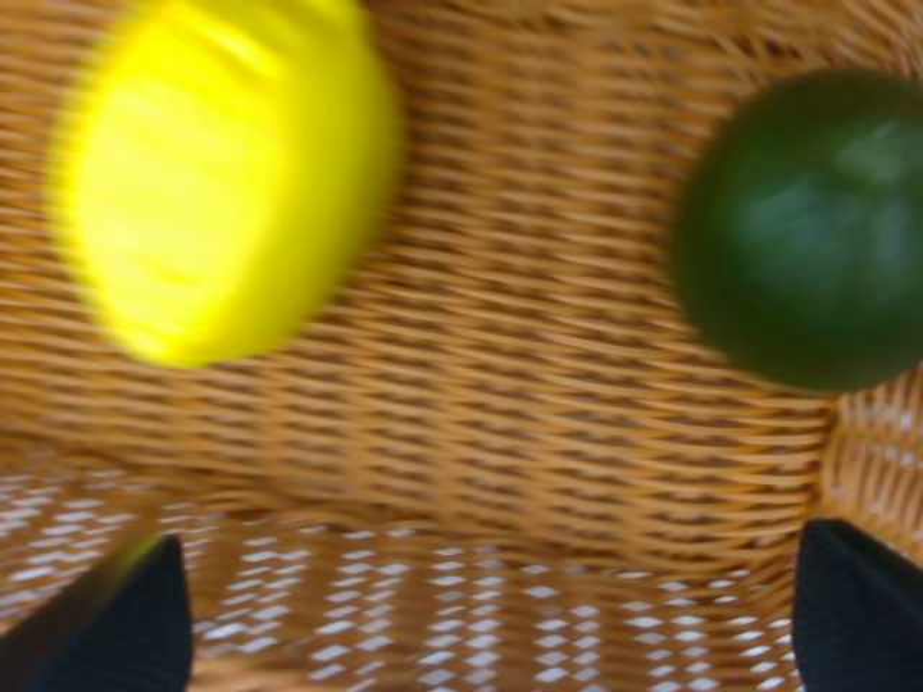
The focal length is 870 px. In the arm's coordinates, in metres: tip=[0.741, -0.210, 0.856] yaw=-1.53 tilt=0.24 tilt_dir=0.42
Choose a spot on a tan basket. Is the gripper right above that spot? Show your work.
Tan basket: at (498, 482)
Where the gripper would land: (513, 399)
Gap right in the image ≈ -0.004 m
Gap up in the image ≈ -0.023 m
Image right, in the arm's axes = (cos(yaw), sin(yaw)) = (cos(-1.53), sin(-1.53)) = (0.041, -0.999)
Image up, in the arm's axes = (-sin(yaw), cos(yaw)) = (0.999, 0.041)
Move = gap right × image right + gap up × image up = -0.004 × (0.041, -0.999) + (-0.023) × (0.999, 0.041) = (-0.023, 0.003) m
Goal = tip + move = (0.741, -0.210) + (-0.023, 0.003) = (0.718, -0.207) m
Distance to move = √((-0.023)² + 0.003²) = 0.023 m
Lined up (within 0.02 m)? 0.023 ≥ 0.02, so no
